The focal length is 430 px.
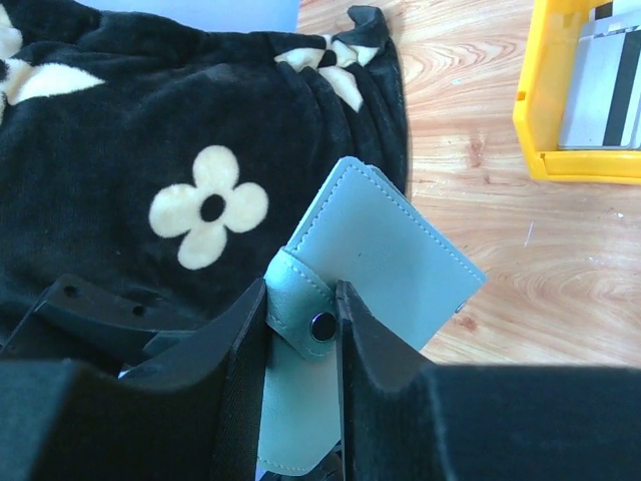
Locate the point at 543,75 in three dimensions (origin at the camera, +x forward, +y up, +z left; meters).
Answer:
(0.321, 0.124, -0.168)

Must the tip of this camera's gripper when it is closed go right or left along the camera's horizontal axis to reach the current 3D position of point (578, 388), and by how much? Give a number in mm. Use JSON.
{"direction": "right", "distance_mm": 25}

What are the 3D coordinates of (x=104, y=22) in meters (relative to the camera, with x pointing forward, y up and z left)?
(0.374, 0.191, 0.189)

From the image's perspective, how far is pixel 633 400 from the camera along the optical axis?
0.105ft

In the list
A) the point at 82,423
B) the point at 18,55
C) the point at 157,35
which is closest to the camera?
the point at 82,423

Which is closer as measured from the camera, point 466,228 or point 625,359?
point 625,359

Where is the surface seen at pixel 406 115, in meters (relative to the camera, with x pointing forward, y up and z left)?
(0.486, 0.141, -0.097)

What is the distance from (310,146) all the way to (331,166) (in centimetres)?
2.9

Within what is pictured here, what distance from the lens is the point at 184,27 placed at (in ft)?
1.37

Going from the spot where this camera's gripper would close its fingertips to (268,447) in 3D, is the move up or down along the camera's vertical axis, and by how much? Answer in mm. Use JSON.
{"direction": "down", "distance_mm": 51}

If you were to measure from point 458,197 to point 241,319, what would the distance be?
0.37 meters

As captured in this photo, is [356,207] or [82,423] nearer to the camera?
[82,423]

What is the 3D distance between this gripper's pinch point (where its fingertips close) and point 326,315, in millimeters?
17

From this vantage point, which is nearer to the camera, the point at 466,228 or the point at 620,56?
the point at 620,56

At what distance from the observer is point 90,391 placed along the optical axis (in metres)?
0.04

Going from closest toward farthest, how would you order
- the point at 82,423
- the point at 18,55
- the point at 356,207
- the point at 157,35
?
the point at 82,423 < the point at 356,207 < the point at 18,55 < the point at 157,35

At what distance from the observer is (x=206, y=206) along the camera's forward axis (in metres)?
0.37

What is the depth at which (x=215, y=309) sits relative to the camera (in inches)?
17.12

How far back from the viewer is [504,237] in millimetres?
399

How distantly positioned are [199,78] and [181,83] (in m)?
0.02

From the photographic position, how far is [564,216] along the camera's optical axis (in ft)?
1.19

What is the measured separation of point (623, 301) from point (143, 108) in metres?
0.41

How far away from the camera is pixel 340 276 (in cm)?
14.1

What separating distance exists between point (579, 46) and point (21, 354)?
42.7cm

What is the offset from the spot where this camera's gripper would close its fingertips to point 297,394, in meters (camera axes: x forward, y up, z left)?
(-0.007, -0.032, 0.002)

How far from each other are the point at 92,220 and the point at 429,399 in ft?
1.12

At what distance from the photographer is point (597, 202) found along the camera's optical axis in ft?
1.13
